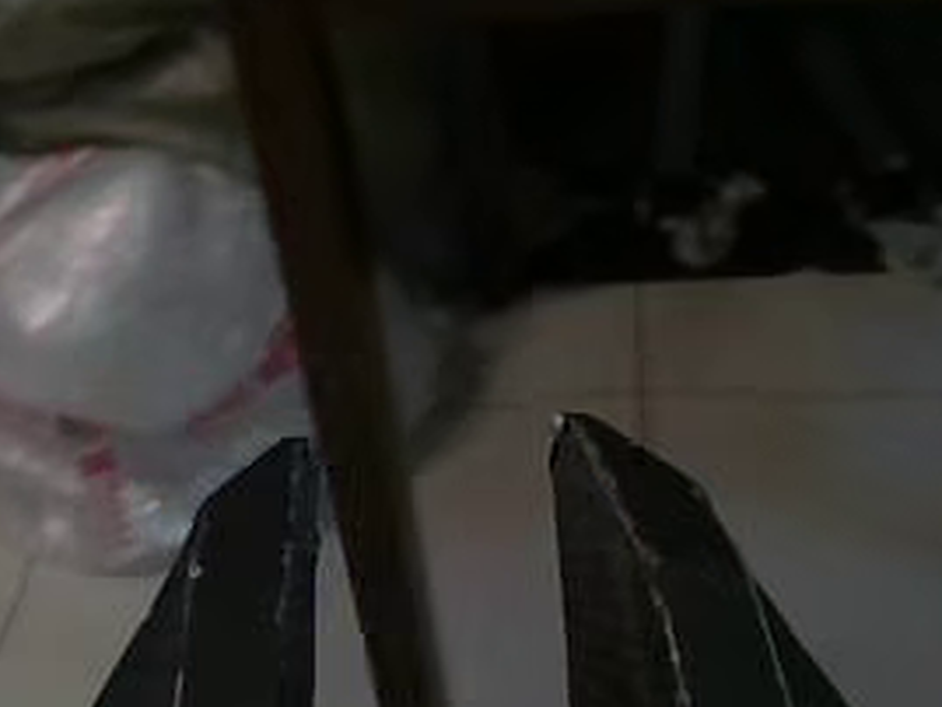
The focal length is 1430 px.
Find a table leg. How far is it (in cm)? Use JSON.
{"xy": [288, 78], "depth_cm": 66.1}
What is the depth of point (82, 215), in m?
1.146
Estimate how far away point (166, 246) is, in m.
1.114
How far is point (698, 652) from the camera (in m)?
0.080
